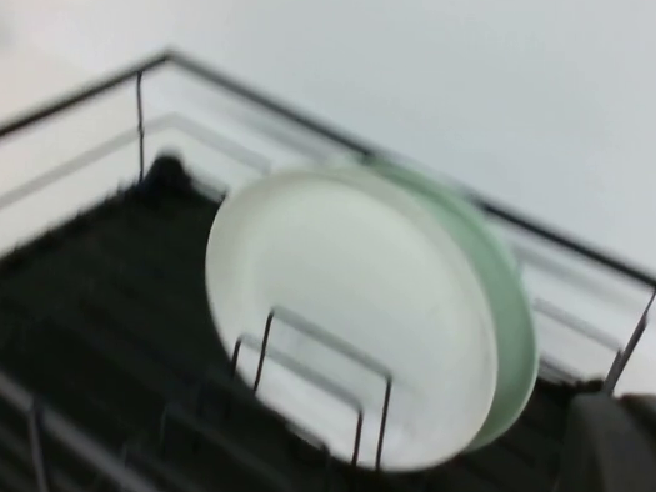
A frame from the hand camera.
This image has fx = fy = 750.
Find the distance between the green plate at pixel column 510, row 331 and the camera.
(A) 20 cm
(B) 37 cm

B

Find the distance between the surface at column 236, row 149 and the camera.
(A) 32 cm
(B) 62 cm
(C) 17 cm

B

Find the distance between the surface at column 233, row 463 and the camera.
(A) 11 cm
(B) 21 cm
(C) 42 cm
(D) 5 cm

C

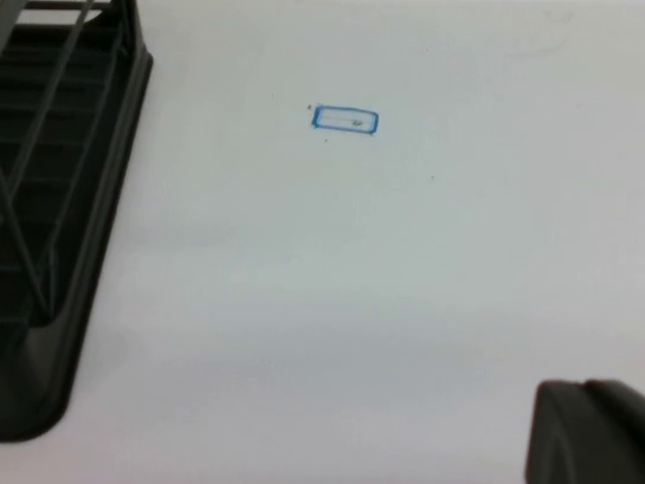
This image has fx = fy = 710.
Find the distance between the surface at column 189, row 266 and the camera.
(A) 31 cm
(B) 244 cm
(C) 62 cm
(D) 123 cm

A

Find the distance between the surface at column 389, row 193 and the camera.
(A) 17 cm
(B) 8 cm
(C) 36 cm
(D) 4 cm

C

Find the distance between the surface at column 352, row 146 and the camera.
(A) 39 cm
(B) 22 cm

A

